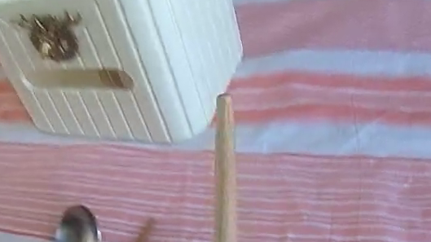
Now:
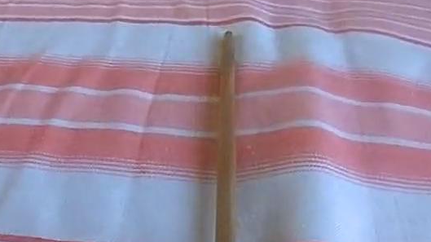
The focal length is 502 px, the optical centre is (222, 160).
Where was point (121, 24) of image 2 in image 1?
out of view
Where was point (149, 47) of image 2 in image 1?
out of view
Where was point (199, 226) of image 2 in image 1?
out of view
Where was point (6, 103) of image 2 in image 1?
out of view
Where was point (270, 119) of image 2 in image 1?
out of view
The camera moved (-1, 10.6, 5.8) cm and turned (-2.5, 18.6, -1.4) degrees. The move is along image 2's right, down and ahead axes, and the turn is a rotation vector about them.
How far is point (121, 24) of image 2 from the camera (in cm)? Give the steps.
Same point in image 1: out of view, so can't triangulate
Estimated depth ≈ 20.5 cm
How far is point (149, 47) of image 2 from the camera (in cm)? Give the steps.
Same point in image 1: out of view, so can't triangulate
Estimated depth ≈ 19.5 cm
